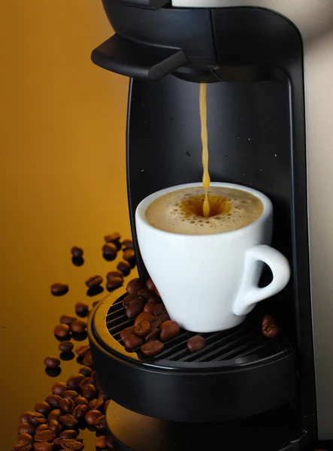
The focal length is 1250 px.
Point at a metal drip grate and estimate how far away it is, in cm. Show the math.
Position in the image: (214, 341)
Edges: (107, 329), (283, 347)
Size in the image = sqrt((283 - 107)^2 + (347 - 329)^2) = 177 px
Physical size ≈ 8.8 cm
Depth = focal length * physical size / size in the image = 1250 * 8.8 / 177 = 62.1 cm
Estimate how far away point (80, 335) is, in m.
0.74
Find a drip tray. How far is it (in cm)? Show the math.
Position in the image: (192, 376)
Edges: (93, 358), (295, 385)
Size in the image = sqrt((295 - 93)^2 + (385 - 358)^2) = 204 px
Physical size ≈ 9.8 cm
Depth = focal length * physical size / size in the image = 1250 * 9.8 / 204 = 60.0 cm
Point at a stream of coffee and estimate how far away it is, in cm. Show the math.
Position in the image: (204, 147)
Edges: (202, 83), (207, 216)
Size in the image = sqrt((207 - 202)^2 + (216 - 83)^2) = 133 px
Physical size ≈ 6.8 cm
Depth = focal length * physical size / size in the image = 1250 * 6.8 / 133 = 63.9 cm
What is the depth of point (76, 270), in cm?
79.7
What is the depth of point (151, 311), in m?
0.64
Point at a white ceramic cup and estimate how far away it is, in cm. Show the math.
Position in the image: (210, 267)
Edges: (143, 258), (289, 277)
Size in the image = sqrt((289 - 143)^2 + (277 - 258)^2) = 147 px
Physical size ≈ 7.2 cm
Depth = focal length * physical size / size in the image = 1250 * 7.2 / 147 = 61.2 cm
